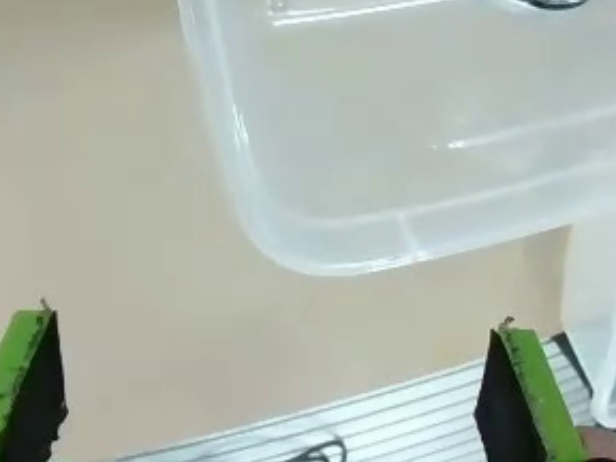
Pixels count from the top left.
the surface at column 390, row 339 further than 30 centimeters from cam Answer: yes
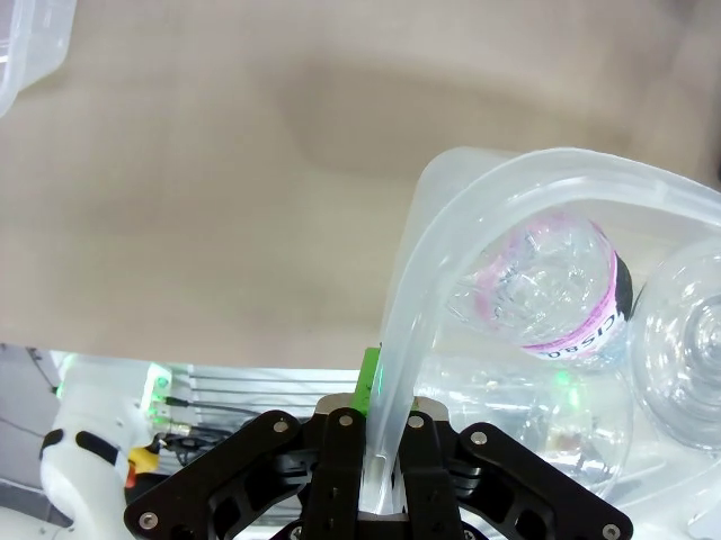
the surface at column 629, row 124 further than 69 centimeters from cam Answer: no
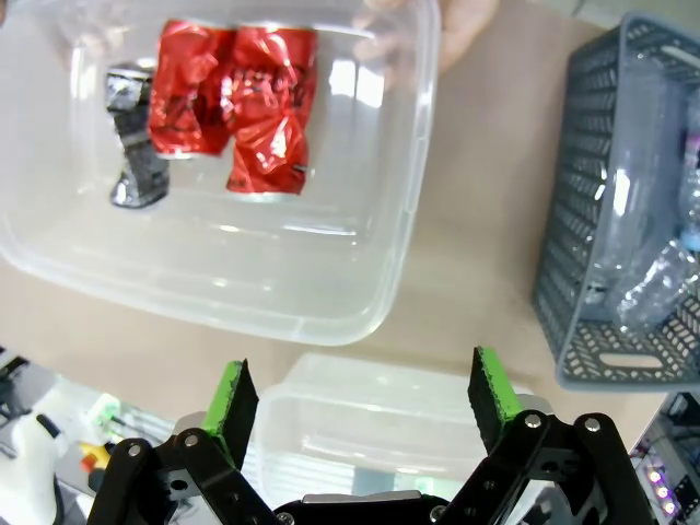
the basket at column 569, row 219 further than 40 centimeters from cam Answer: no
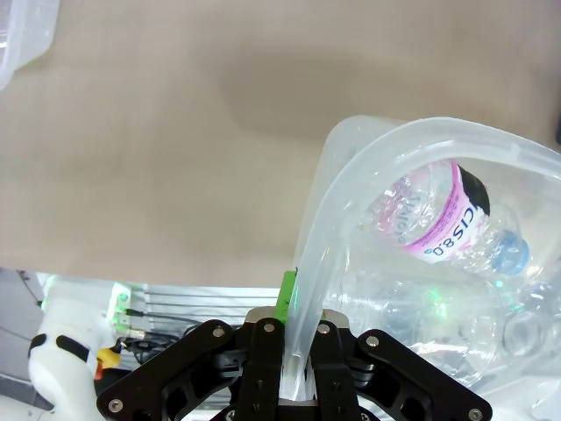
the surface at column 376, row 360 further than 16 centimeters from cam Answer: no
